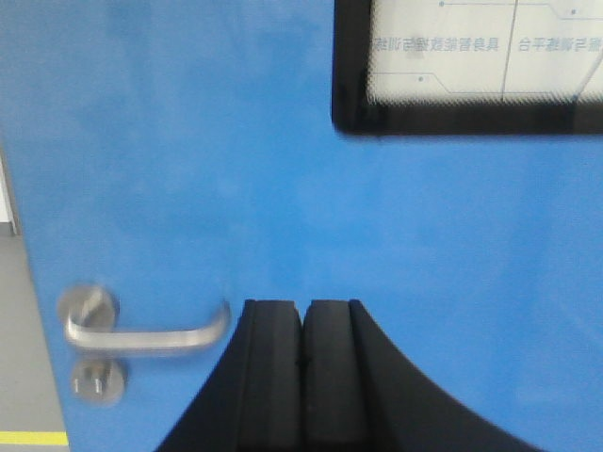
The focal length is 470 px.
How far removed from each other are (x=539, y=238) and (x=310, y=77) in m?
0.231

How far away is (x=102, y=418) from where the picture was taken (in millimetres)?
455

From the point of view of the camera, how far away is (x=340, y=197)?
0.379m

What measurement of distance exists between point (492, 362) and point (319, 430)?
0.417 m

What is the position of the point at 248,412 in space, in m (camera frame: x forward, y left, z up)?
(0.074, 0.008, -0.032)

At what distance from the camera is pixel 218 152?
363 mm

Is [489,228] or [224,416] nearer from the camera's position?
[224,416]

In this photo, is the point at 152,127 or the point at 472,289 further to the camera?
the point at 472,289

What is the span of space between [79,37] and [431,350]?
0.382m

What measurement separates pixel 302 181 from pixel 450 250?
5.53 inches

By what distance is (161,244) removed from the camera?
39.4cm

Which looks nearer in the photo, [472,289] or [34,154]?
[34,154]

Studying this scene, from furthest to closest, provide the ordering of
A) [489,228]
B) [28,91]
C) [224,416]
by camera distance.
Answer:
[489,228]
[28,91]
[224,416]

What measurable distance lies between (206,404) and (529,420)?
48.6 cm

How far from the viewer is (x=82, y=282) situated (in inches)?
15.66

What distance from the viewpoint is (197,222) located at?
15.27 inches

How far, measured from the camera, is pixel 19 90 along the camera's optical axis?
33.2 centimetres

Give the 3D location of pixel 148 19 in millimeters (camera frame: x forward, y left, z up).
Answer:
(316, 103, 129)

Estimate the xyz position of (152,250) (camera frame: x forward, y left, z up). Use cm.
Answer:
(39.4, 12.5, -3.3)

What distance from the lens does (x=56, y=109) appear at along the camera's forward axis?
340mm

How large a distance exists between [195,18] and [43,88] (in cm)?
11.9

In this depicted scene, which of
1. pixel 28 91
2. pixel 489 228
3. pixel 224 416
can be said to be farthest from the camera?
pixel 489 228

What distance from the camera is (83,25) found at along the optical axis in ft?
1.027
